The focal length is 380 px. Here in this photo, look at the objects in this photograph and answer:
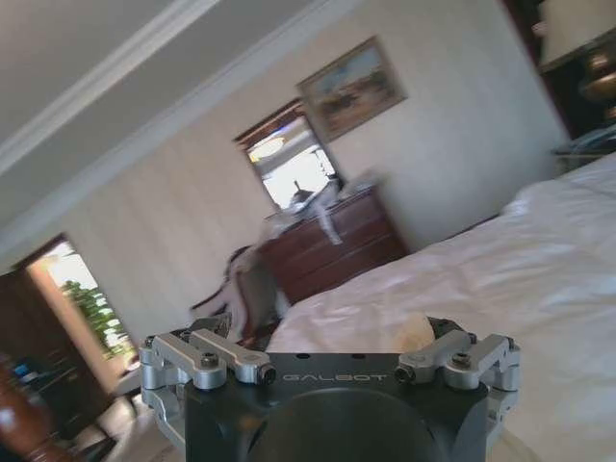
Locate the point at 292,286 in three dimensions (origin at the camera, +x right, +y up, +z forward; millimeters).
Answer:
(-102, -471, 3340)

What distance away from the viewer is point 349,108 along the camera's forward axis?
3.41 metres

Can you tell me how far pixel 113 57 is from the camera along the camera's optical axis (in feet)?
8.63

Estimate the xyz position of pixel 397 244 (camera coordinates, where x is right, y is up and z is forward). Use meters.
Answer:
(0.767, -0.097, 3.101)

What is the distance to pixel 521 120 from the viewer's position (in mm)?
3166

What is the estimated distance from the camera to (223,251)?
3.90m

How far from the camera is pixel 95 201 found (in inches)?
159.92

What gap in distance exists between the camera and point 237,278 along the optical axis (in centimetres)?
314.7

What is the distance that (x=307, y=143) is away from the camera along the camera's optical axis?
137.84 inches

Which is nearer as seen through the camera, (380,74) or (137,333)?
(380,74)

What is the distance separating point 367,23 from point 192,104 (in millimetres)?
1764

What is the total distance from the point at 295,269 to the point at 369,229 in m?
0.72

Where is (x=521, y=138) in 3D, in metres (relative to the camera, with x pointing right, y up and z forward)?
(1.854, 0.810, 3.188)

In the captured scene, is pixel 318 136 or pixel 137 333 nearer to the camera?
pixel 318 136

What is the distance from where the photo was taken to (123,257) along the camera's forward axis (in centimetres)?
415.3

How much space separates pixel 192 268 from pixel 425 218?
2432 mm

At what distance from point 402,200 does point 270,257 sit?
4.326ft

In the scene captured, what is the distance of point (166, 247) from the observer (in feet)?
13.21

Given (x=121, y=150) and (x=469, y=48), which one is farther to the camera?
(x=121, y=150)

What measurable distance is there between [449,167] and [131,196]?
318.5cm

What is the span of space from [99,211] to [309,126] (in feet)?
8.11
